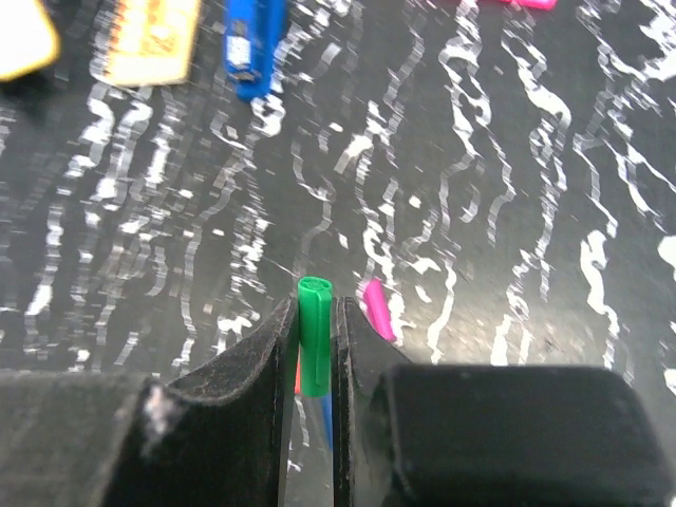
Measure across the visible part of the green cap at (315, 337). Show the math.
Real size ≈ 4.2 cm
Endpoints: (315, 278), (315, 396)
Size in pixels = 396 − 278 = 118 px
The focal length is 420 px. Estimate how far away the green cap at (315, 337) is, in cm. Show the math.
Depth = focal length × real size ÷ size in pixels = 420 × 4.2 ÷ 118 = 14.9 cm
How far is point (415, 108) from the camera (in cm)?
32.1
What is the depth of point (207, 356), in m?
0.307
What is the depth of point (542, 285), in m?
0.271
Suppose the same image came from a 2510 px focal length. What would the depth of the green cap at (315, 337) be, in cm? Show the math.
Depth = focal length × real size ÷ size in pixels = 2510 × 4.2 ÷ 118 = 89.3 cm
